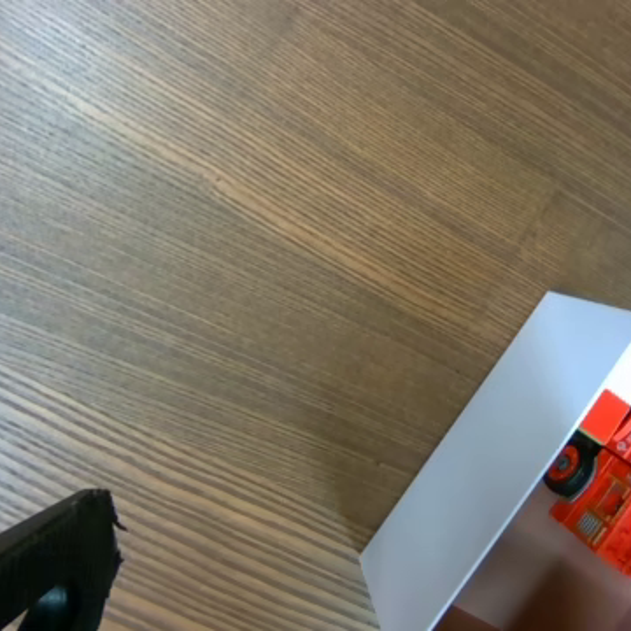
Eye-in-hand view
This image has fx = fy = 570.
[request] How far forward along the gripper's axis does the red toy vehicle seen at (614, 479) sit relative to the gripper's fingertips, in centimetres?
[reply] 16.2 cm or so.
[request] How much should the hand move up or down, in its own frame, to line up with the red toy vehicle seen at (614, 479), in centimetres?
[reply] Shift 13.8 cm down.
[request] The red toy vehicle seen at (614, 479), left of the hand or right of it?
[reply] Right.
